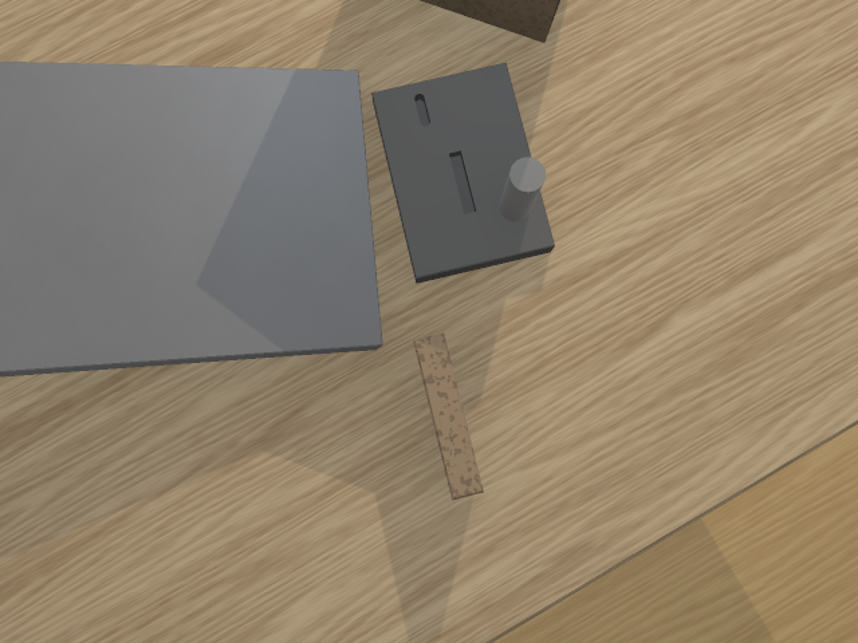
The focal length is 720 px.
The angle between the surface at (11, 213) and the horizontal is 14 degrees.
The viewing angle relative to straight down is 8 degrees.
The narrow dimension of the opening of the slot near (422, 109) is 4 mm.
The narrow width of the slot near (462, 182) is 5 mm.
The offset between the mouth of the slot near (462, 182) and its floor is 5 mm.
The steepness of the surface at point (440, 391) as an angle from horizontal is 0 degrees.
